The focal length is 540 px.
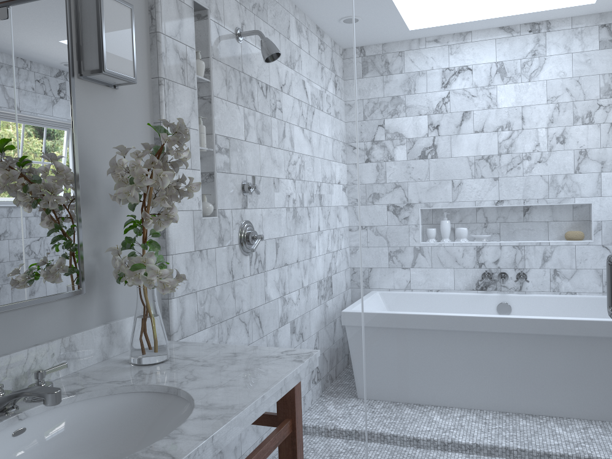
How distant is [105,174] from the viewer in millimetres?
1747

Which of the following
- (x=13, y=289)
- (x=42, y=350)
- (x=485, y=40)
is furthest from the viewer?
(x=485, y=40)

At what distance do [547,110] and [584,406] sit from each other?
3.12m

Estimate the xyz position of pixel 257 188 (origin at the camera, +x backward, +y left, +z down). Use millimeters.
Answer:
(-5330, 475, -406)

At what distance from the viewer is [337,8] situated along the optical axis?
6338mm

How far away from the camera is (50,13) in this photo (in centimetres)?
151

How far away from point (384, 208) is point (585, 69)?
8.49 feet

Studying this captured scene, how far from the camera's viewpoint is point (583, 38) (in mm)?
5918

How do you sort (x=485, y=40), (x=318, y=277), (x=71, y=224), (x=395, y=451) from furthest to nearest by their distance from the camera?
(x=485, y=40), (x=318, y=277), (x=395, y=451), (x=71, y=224)

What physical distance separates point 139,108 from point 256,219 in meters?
3.29

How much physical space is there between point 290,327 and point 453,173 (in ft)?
8.18

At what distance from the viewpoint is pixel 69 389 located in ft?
4.67

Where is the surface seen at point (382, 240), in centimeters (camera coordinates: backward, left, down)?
(-597, -84, 12)

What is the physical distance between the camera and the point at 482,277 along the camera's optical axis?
5.42 metres

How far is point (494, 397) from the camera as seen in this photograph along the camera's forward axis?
4.38 meters

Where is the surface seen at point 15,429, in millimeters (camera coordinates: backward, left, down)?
(-1255, 670, 462)

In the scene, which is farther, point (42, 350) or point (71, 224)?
point (71, 224)

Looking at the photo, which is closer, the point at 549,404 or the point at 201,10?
the point at 549,404

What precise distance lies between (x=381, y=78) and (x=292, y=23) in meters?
1.25

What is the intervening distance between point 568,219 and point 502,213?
63 centimetres

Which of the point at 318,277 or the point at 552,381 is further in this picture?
the point at 318,277

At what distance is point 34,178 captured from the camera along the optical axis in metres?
1.45

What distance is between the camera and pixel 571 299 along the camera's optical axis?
5068 millimetres
